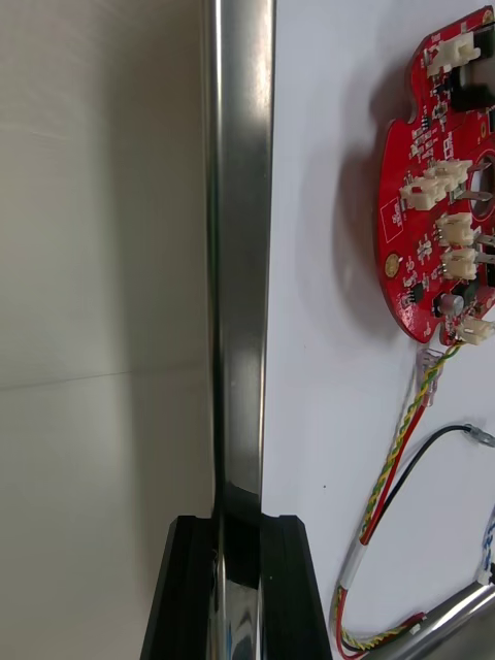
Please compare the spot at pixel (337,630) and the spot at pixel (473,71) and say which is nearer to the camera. spot at pixel (473,71)
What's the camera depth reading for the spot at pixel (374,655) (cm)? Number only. 26.1
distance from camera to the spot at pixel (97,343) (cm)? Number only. 12.7
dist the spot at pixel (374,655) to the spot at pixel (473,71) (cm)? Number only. 32.3
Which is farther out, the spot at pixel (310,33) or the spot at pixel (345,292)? spot at pixel (345,292)
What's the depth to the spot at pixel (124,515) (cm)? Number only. 15.4
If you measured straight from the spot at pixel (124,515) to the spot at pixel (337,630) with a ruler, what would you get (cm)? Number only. 16.6
